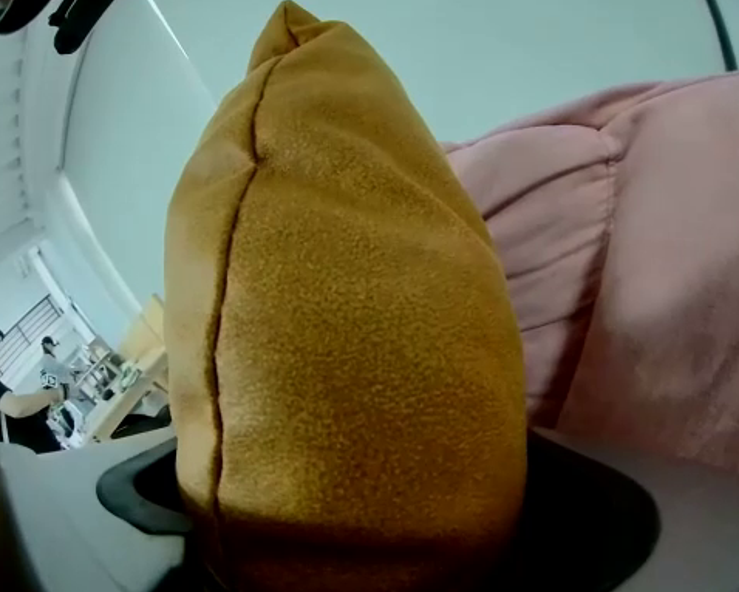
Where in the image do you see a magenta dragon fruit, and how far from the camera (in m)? No magenta dragon fruit in view
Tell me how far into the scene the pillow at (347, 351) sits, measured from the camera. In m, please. 0.054
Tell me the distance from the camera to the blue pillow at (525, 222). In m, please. Can't see any blue pillow
